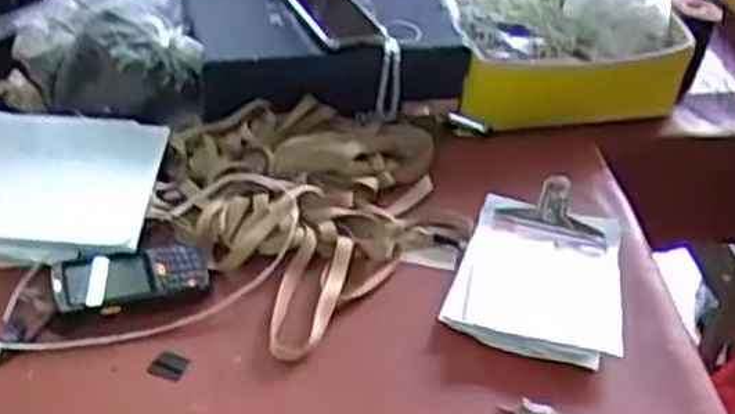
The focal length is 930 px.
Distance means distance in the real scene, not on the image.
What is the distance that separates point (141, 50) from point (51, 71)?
0.15m

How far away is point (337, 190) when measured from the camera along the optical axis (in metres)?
1.06

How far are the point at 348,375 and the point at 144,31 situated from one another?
0.56 m

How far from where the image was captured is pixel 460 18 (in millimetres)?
1363

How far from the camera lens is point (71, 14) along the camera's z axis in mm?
1245

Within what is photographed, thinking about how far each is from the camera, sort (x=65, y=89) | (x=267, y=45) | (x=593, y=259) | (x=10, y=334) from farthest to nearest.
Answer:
(x=267, y=45) → (x=65, y=89) → (x=593, y=259) → (x=10, y=334)

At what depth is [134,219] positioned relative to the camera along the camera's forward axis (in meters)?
1.01

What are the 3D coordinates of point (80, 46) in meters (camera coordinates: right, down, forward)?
(-0.353, -0.197, 1.143)

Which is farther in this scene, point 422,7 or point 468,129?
point 422,7

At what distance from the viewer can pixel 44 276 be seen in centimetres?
92.1

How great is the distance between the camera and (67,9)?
4.089ft

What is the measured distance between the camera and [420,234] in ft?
3.39

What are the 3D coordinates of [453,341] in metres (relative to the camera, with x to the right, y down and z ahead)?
(0.083, 0.130, 0.893)

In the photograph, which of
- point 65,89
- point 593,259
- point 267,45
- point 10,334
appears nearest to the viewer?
point 10,334

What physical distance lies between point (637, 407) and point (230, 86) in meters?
0.67

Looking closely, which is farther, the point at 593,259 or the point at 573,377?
the point at 593,259

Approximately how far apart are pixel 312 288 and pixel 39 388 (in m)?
0.30

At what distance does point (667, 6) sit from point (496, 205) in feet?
1.60

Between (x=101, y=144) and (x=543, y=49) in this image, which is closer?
(x=101, y=144)

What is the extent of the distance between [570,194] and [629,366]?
0.884 feet

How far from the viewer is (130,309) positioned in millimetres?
895

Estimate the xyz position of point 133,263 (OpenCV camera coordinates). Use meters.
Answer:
(-0.235, 0.057, 0.920)

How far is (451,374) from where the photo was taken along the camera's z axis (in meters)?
0.85
